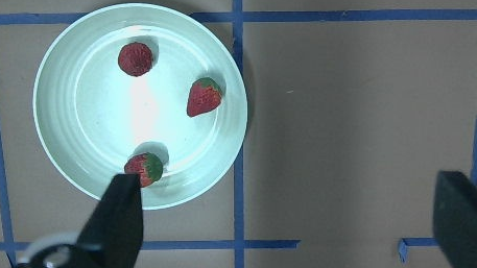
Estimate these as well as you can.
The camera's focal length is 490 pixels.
> Compared with the jaws, is the plate at [100, 116] on the left or the right?
Options: left | right
left
> What's the fingertip-to-target distance if the target is the strawberry at [205, 97]?
Options: 174 mm | 303 mm
303 mm
> How far must the jaws travel forward to reach the level of the plate at [100, 116]?
Options: 218 mm | 315 mm
315 mm
